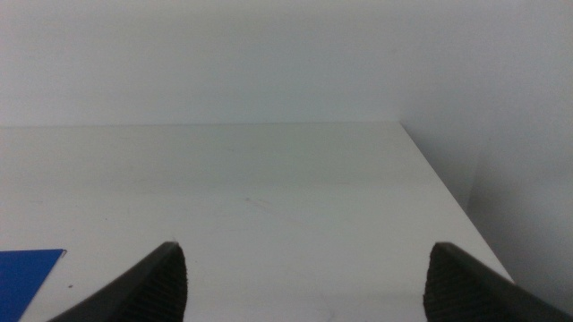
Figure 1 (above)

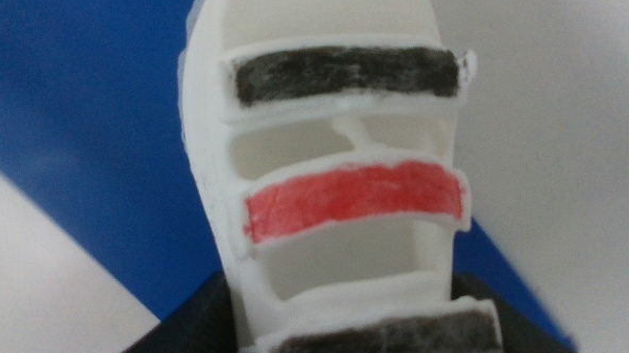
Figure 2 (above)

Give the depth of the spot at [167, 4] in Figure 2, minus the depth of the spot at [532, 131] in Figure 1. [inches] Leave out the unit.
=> -17.1
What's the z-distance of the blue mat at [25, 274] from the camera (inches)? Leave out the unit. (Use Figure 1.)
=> 13.8
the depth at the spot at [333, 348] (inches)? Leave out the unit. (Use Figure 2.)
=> 2.9
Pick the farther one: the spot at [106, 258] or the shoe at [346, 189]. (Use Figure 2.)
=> spot at [106, 258]
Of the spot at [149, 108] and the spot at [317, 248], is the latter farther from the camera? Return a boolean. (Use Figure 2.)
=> false
